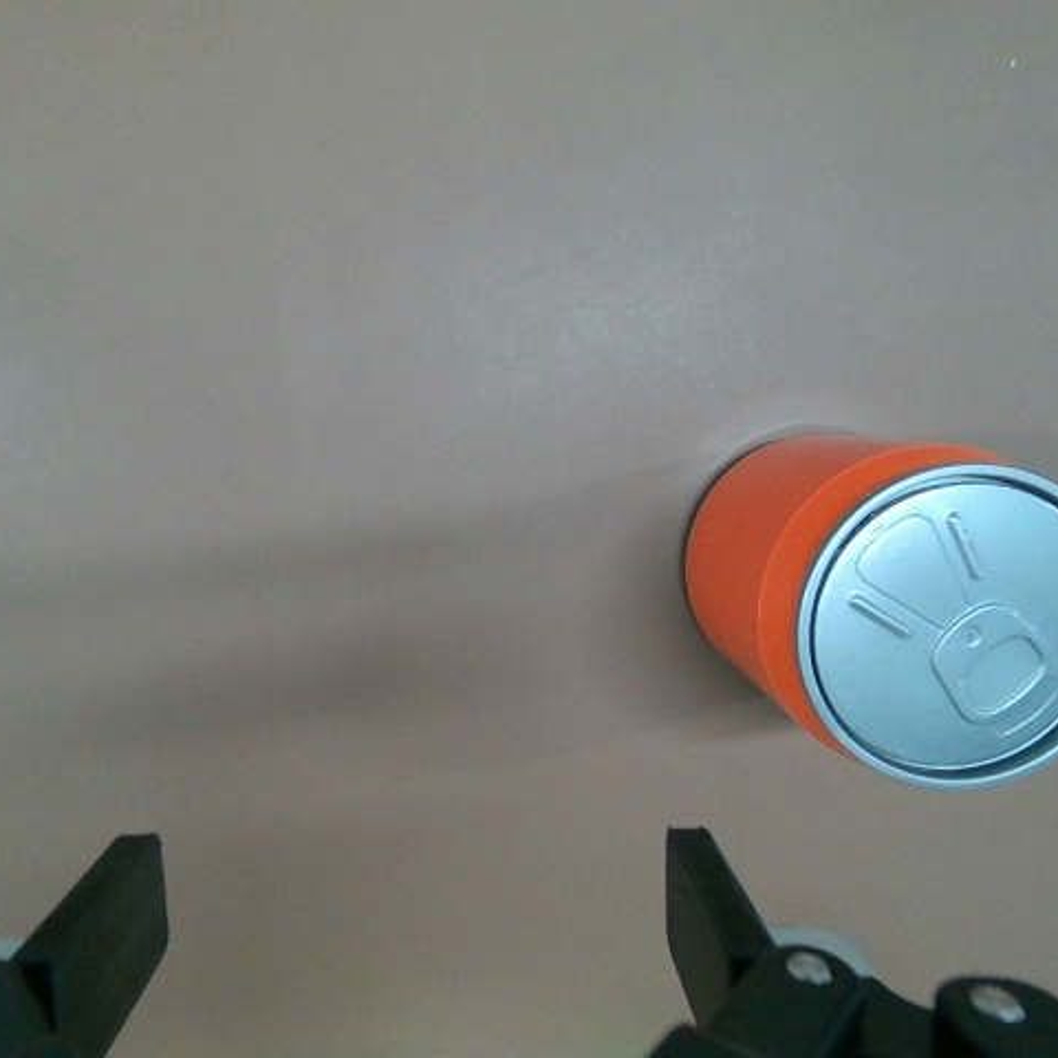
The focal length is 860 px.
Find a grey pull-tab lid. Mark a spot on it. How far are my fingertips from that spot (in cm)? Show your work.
Where the fingertips would meet: at (416, 843), depth ≈ 16.4 cm
Grey pull-tab lid: at (964, 629), depth ≈ 42.0 cm
Forward = object depth − fingertip depth = 42.0 − 16.4 = 25.6 cm
Right of the fingertips ≈ 25.5 cm
Down from the fingertips ≈ -1.2 cm
Total distance = √(forward² + right² + down²) = √(25.6² + 25.5² + (-1.2)²) = 36.2 cm
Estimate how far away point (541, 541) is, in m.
0.624
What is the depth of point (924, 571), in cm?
41.6
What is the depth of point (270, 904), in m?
0.673
